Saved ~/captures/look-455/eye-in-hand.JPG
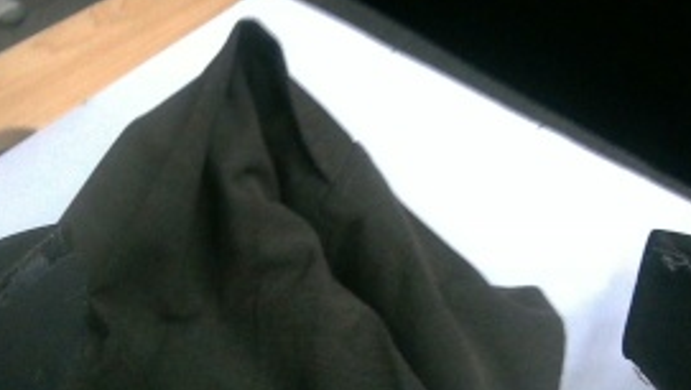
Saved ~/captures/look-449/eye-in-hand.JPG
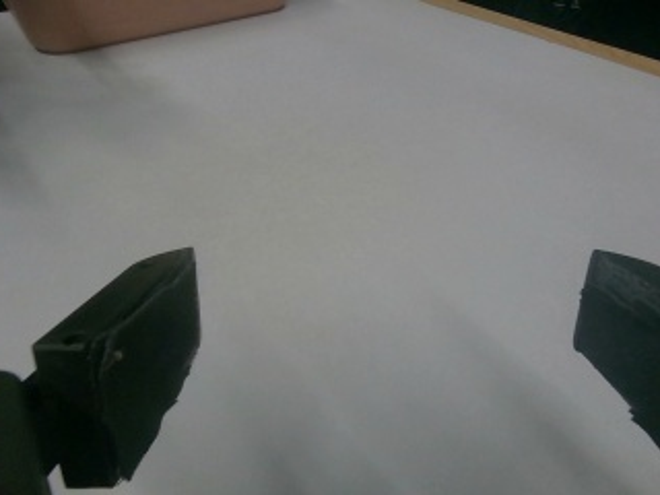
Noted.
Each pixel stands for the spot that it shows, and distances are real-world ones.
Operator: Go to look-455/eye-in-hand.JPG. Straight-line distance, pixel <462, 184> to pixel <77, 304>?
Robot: The straight-line distance between pixel <462, 184> and pixel <77, 304> is 31.3 cm.
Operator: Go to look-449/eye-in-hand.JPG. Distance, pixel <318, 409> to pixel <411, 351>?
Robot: The segment joining pixel <318, 409> and pixel <411, 351> has a length of 4.3 cm.
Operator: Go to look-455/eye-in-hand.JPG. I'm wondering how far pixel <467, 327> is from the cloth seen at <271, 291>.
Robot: Between the cloth seen at <271, 291> and pixel <467, 327>, the distance is 7.8 cm.
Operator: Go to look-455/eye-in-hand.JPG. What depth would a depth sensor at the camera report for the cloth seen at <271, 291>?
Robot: The cloth seen at <271, 291> is at a depth of 18.4 cm.
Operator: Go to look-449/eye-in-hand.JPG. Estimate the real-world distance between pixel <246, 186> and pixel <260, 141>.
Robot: A string stretched from pixel <246, 186> to pixel <260, 141> would measure 4.8 cm.
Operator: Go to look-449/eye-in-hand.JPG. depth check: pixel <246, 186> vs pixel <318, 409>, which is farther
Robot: Of pixel <246, 186> and pixel <318, 409>, the one sitting further away is pixel <246, 186>.
